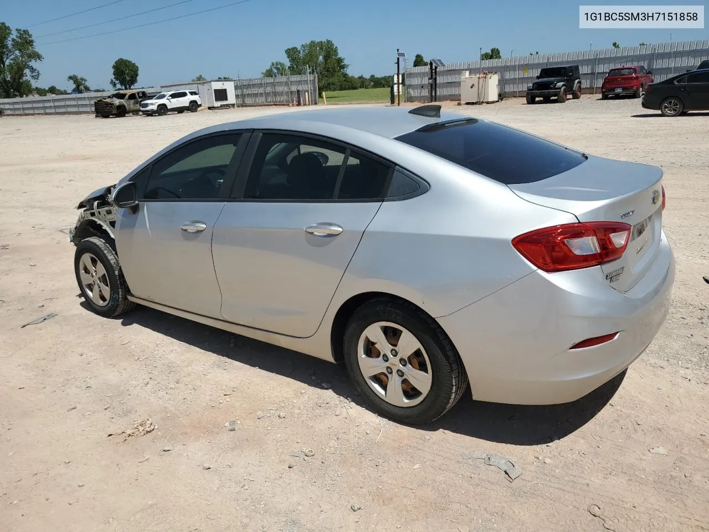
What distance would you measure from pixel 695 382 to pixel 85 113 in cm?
6262

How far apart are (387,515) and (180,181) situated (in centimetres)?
281

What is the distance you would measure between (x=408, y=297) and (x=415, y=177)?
2.08ft

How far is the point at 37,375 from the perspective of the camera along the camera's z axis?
4.17 m

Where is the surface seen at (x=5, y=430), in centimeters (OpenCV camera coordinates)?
(-211, 99, 348)

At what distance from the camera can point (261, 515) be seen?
2.68 m

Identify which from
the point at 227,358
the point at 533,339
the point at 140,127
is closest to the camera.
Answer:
the point at 533,339

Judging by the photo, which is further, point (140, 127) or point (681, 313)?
point (140, 127)

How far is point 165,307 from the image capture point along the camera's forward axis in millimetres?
4438

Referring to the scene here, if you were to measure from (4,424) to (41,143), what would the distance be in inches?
928

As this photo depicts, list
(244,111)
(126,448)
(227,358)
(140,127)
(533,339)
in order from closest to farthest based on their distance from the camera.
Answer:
(533,339), (126,448), (227,358), (140,127), (244,111)

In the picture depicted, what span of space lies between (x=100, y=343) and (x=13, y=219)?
5.97 m

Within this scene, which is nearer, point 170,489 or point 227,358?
point 170,489

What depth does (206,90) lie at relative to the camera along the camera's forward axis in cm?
4997

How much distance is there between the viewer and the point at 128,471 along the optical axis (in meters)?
3.04

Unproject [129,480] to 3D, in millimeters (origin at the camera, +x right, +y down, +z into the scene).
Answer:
(-1158, 1106, 2967)

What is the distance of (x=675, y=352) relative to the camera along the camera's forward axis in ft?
12.6

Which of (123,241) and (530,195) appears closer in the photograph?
(530,195)

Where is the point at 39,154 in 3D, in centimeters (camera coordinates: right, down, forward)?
(-1060, -375, 1934)

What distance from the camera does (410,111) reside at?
3.82 meters

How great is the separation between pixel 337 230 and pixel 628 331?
1555mm

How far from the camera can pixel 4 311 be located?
545cm

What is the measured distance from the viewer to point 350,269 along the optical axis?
313 centimetres
